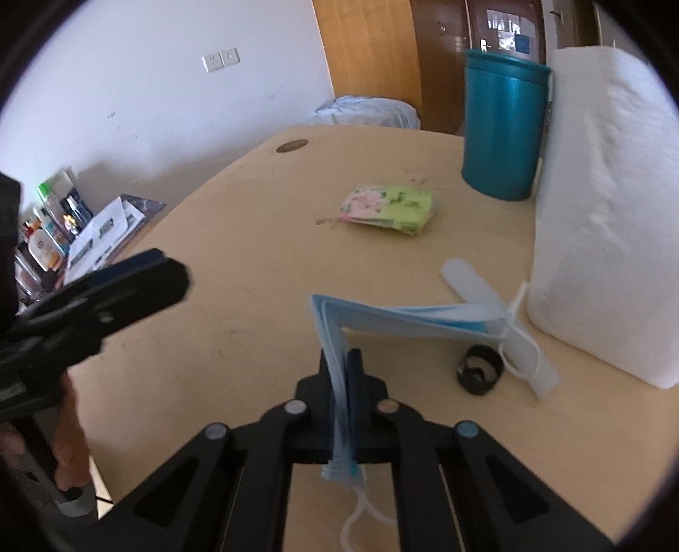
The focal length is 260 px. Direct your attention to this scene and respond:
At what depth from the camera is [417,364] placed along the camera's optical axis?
0.444 ft

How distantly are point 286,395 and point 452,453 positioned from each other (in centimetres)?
10.0

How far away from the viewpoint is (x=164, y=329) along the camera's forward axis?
18.5cm

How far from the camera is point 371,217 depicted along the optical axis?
195 millimetres

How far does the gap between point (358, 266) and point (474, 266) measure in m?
0.085

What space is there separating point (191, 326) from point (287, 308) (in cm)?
8.4

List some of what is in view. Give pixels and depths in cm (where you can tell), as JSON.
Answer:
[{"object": "green tissue pack", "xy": [388, 208], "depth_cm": 20.0}, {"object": "white foam block", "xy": [611, 204]}, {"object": "bottle cap", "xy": [480, 368], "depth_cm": 12.3}, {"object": "teal can", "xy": [503, 127], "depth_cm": 15.8}, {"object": "face mask", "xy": [395, 316], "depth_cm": 11.9}]

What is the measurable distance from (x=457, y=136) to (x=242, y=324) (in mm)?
378

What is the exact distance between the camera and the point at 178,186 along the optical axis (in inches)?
32.85

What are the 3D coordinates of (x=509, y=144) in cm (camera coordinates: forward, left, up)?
(16.6, -14.9, 12.7)

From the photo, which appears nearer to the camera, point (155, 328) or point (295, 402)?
point (295, 402)

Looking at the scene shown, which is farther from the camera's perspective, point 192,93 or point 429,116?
point 429,116

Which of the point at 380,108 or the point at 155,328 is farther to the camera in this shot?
the point at 380,108

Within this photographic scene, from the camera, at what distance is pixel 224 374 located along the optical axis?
0.495ft

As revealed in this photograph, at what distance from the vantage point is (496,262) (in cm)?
16.6

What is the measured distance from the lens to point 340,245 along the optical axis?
204mm

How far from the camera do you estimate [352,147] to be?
0.325 meters

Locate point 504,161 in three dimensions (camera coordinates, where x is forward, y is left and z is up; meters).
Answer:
(0.181, -0.150, 0.116)
